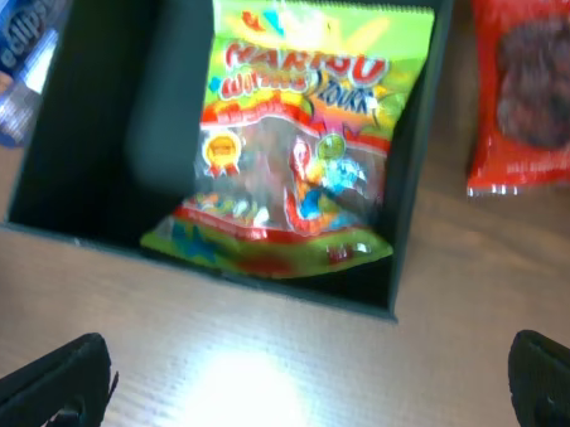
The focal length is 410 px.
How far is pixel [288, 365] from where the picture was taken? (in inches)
around 10.0 inches
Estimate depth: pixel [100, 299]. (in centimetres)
around 28.1 centimetres
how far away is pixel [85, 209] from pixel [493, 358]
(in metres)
around 0.264 metres
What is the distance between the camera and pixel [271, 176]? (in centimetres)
around 23.9 centimetres
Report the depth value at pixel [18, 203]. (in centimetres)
around 21.1 centimetres
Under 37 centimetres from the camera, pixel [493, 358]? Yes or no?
yes
